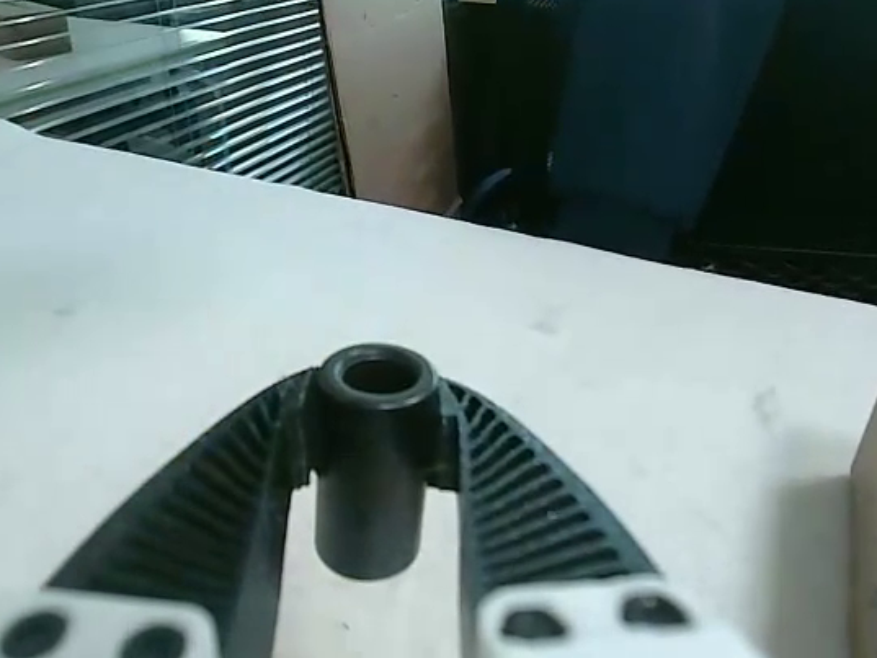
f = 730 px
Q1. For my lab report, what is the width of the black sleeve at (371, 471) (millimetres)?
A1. 22 mm

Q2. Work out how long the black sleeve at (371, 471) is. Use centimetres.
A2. 4.3 cm

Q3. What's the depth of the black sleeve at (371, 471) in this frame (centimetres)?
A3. 12.4 cm

